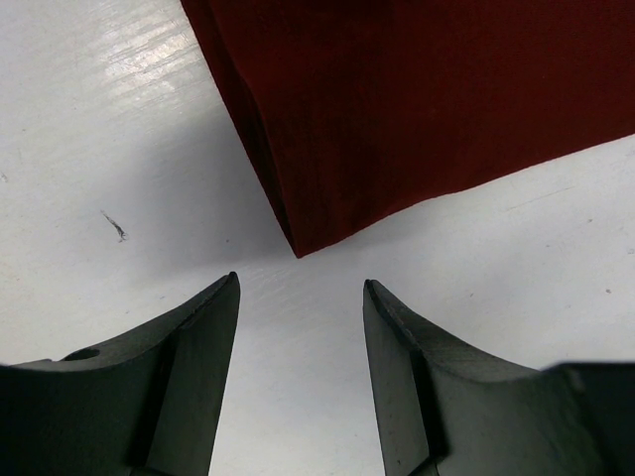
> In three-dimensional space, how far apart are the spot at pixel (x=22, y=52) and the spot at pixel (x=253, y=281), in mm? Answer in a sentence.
My estimate is 112 millimetres.
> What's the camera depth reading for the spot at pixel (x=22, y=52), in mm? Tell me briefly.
119 millimetres or so.
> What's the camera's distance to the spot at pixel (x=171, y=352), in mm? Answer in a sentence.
I'd say 82 millimetres.
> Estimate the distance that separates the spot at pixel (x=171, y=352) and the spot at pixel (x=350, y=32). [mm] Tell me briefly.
Around 110 millimetres, point to point.
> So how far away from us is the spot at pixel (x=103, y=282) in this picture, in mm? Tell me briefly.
Maybe 160 millimetres.
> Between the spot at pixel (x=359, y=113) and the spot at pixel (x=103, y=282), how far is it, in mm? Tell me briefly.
123 millimetres
